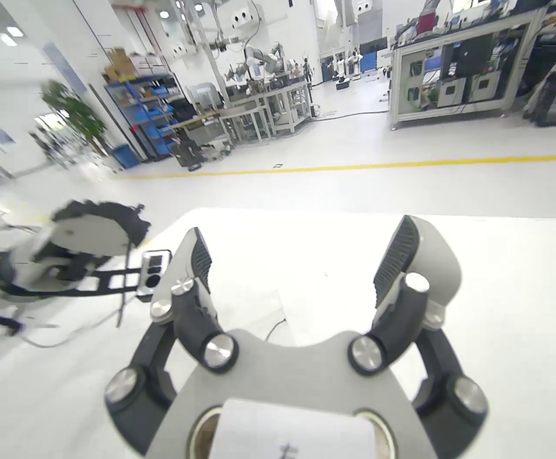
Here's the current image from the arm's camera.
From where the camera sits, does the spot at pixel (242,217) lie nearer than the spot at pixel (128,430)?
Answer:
No.
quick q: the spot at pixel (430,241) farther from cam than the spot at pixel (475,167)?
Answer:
No.
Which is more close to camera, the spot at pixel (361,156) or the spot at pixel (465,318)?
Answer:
The spot at pixel (465,318).
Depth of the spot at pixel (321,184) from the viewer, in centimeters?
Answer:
202.6 cm.
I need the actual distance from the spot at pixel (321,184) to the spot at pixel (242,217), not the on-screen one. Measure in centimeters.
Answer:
156.9 cm.
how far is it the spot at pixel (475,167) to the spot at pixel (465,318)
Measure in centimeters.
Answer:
199.3 cm.
